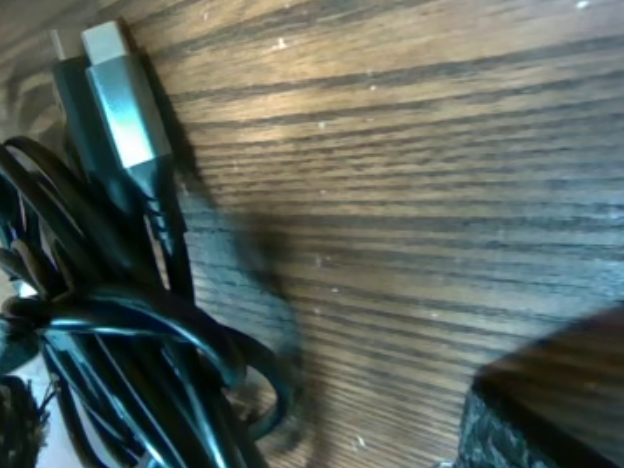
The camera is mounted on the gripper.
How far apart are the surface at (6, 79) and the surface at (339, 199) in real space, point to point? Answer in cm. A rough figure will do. Straight line: 11 centimeters.
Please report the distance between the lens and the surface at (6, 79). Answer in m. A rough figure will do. The surface at (6, 79) sits about 0.15 meters away.
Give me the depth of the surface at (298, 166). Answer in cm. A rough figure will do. About 10 centimeters from the camera.
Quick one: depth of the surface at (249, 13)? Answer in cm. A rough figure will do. Around 8 centimeters.
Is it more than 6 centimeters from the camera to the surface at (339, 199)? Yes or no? yes
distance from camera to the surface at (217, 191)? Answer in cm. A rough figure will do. 11 centimeters.
